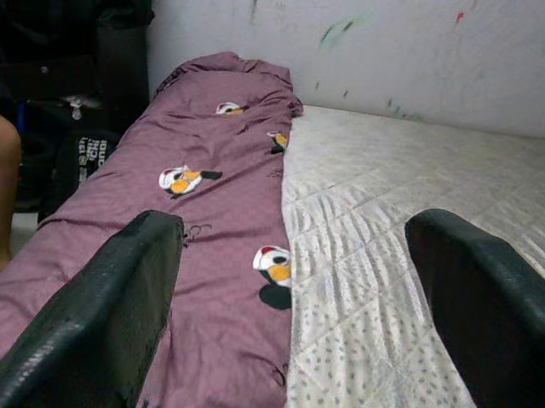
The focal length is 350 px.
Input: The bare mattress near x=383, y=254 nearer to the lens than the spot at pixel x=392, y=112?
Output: yes
